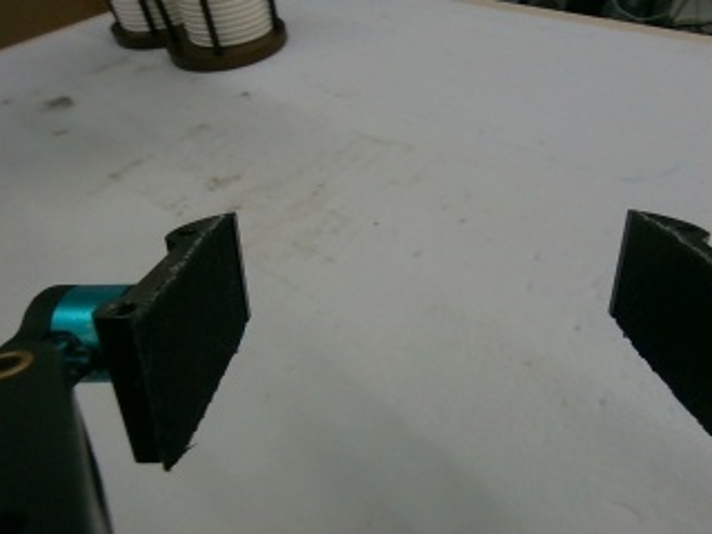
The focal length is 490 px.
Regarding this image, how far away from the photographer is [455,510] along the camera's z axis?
0.15m

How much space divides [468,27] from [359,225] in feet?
0.91

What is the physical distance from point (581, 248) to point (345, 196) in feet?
0.41

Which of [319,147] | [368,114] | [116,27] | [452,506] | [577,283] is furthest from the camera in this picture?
[116,27]

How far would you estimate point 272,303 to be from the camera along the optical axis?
223 mm

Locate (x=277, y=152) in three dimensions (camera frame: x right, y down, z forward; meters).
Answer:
(-0.050, -0.074, 0.315)

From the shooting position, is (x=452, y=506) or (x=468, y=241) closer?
(x=452, y=506)

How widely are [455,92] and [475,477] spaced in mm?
271

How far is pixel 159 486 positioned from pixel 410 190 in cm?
18.2

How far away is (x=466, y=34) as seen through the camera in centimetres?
41.5

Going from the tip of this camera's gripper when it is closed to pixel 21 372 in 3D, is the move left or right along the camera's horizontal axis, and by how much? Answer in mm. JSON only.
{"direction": "left", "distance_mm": 61}

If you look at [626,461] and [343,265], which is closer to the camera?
[626,461]

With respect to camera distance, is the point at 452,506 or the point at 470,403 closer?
the point at 452,506

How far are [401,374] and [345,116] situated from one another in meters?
0.21

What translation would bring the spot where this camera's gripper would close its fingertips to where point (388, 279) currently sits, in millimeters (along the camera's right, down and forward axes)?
(-2, -1, 113)

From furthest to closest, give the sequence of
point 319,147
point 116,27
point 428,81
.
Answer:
point 116,27, point 428,81, point 319,147

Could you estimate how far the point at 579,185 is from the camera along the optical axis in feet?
0.83

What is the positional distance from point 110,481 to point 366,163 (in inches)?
8.01

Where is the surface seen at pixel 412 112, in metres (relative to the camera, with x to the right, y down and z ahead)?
(0.040, -0.106, 0.331)

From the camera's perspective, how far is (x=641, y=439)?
15.7 cm

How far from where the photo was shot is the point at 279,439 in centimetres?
17.7

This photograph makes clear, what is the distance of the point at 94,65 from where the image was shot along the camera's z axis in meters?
0.46

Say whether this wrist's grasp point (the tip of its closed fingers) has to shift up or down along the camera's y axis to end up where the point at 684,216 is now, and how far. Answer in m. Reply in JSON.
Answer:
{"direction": "up", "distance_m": 0.031}

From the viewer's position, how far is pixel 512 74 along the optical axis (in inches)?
13.85

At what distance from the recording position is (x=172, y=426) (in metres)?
0.08

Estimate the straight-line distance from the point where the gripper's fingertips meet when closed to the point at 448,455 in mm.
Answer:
79

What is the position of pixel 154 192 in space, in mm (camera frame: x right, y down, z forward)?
(-120, -45, 299)
